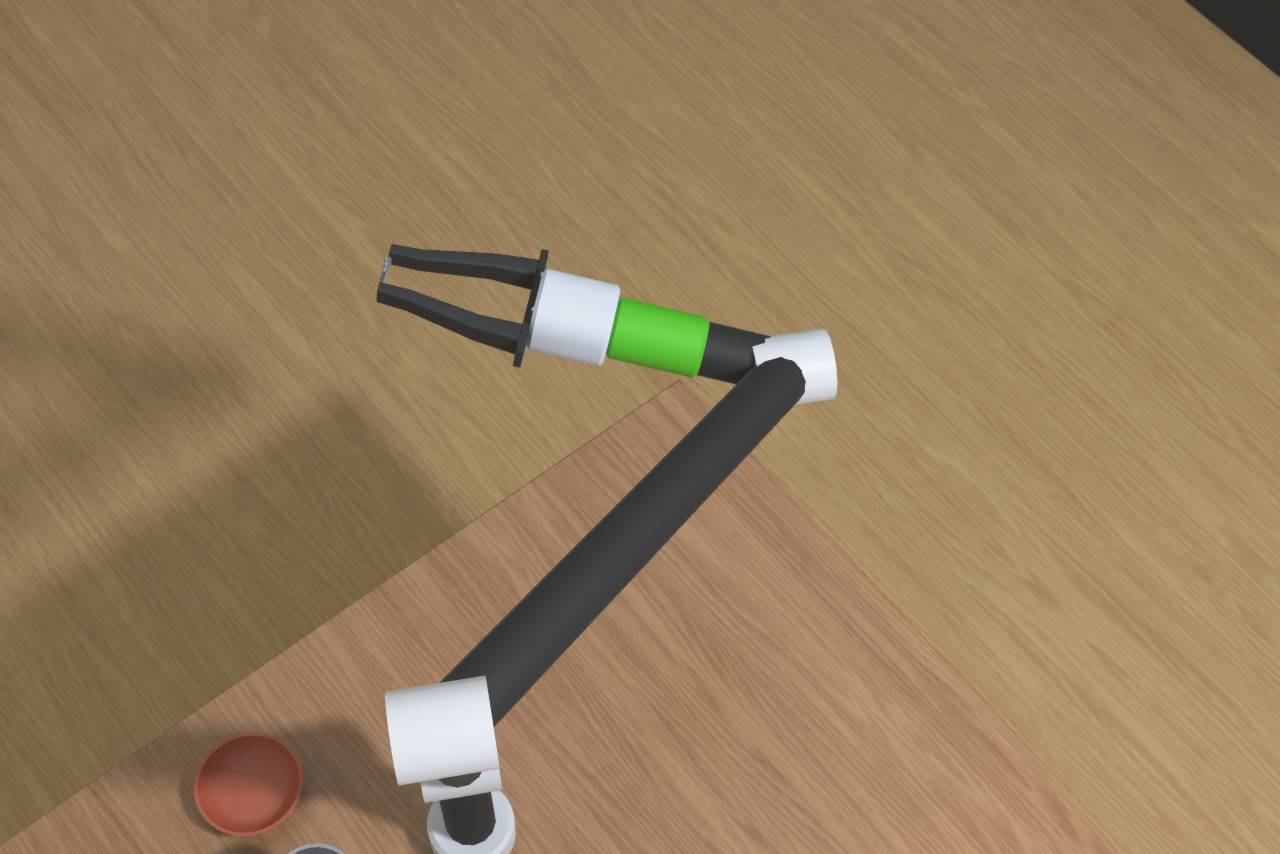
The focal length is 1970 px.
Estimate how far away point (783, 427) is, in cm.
274.0
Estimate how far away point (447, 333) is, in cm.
281.3
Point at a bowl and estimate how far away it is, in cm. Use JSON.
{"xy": [248, 784], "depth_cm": 169.2}
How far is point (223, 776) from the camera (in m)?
1.694
